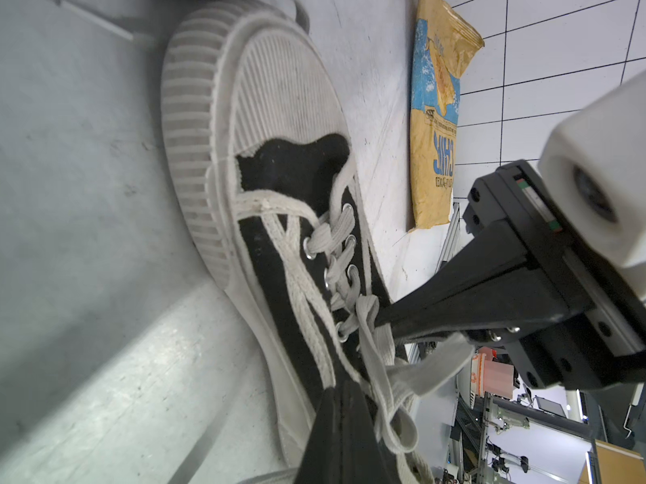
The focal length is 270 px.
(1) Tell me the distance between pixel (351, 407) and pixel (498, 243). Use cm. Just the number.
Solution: 9.4
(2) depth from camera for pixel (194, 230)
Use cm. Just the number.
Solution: 10.0
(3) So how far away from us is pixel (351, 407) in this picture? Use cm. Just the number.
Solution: 7.8
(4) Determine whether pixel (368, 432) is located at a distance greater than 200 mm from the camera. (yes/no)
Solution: no
